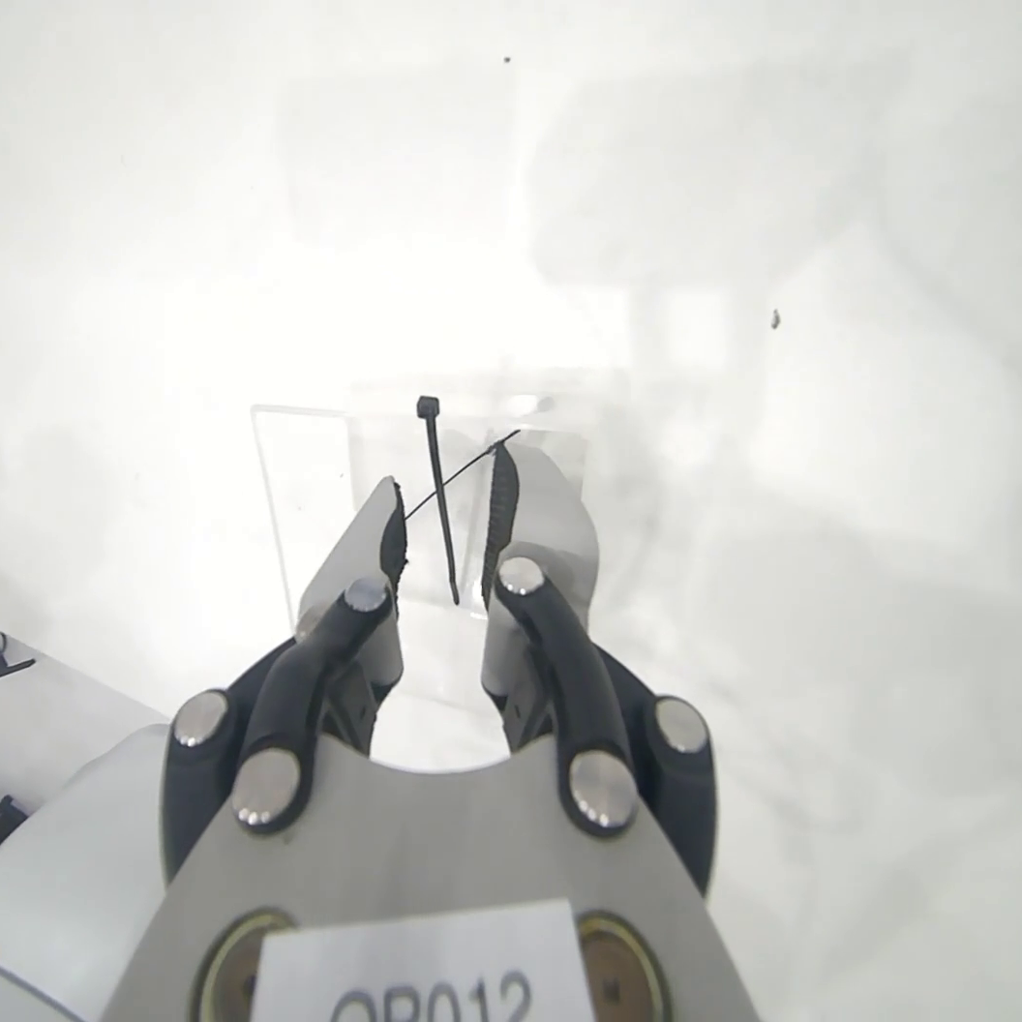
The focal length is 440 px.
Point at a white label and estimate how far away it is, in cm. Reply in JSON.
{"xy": [493, 963], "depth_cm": 4.5}
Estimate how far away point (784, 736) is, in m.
0.15
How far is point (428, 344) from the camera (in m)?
0.14
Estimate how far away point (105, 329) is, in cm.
18.3
